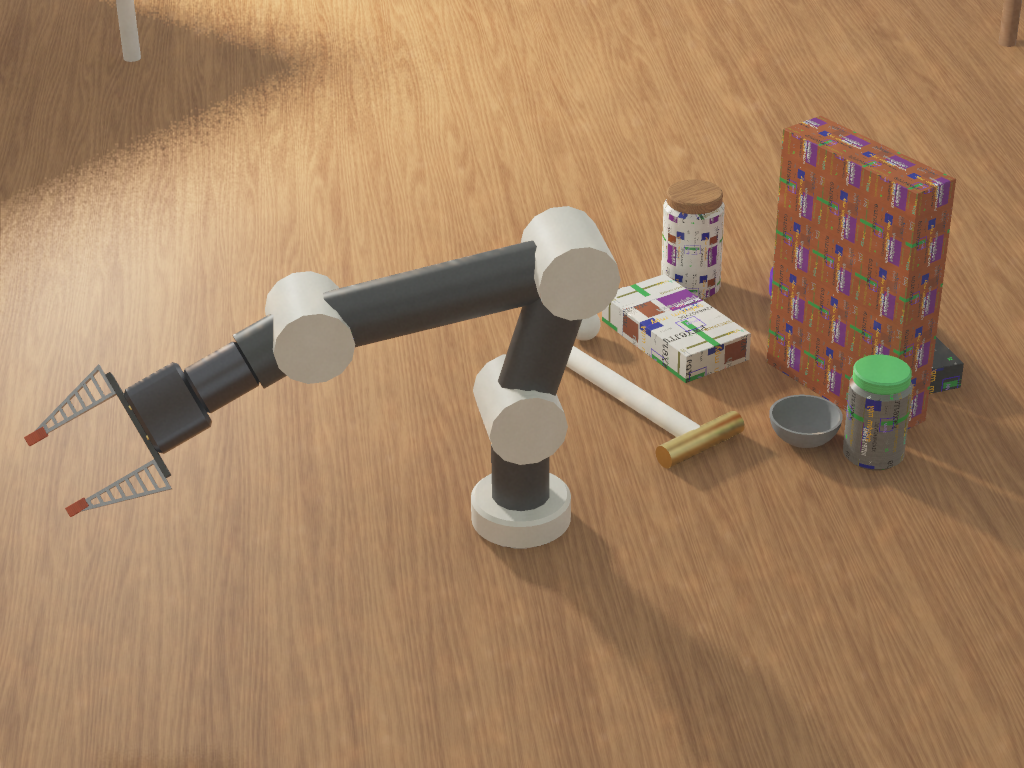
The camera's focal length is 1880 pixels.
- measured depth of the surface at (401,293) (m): 1.83
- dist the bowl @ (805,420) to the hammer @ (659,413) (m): 0.17
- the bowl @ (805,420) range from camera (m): 2.13
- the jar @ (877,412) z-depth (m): 2.01
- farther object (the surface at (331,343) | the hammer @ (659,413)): hammer @ (659,413)
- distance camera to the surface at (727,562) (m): 1.92
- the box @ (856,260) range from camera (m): 2.05
